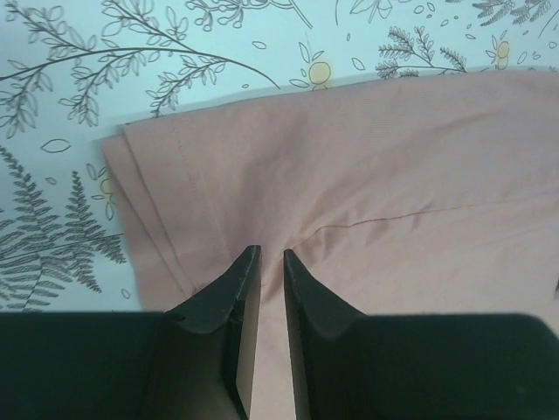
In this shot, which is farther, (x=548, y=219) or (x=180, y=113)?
(x=548, y=219)

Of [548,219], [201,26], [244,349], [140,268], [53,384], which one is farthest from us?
[548,219]

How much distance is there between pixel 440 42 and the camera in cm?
20.0

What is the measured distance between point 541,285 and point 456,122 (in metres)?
0.244

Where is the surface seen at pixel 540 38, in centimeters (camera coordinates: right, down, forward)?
(18.3, -11.9, 23.2)

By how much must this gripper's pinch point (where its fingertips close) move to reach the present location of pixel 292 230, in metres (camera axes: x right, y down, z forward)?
(0.012, -0.008, 0.041)

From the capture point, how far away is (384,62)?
0.190m

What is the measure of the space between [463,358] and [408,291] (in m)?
0.259

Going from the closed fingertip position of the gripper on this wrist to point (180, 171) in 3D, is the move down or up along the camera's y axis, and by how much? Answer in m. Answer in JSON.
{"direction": "up", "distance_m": 0.038}

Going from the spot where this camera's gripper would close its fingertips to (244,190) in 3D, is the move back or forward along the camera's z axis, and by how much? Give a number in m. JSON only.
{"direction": "forward", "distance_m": 0.030}

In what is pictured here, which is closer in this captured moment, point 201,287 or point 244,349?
point 244,349

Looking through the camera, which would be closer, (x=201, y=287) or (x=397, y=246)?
(x=201, y=287)

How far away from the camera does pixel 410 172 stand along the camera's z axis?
226 millimetres

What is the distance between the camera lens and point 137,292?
178 millimetres

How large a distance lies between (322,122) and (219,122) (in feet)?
0.183

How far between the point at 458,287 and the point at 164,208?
0.843 ft

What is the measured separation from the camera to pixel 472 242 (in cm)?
28.1

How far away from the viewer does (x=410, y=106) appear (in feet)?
0.680

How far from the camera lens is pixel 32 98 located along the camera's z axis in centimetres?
13.3

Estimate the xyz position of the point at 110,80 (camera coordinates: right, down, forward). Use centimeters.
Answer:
(-6.7, -5.5, 14.1)

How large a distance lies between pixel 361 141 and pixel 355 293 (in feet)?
0.353

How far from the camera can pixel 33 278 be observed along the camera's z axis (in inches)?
6.13

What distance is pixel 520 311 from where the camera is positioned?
355mm

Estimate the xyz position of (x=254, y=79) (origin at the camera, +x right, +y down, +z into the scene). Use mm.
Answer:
(-9, -64, 165)

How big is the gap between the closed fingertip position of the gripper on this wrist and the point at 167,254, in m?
0.061

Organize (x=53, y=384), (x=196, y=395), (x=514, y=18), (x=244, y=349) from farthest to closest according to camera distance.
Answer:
(x=514, y=18)
(x=244, y=349)
(x=196, y=395)
(x=53, y=384)

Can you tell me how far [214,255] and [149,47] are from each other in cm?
10.6
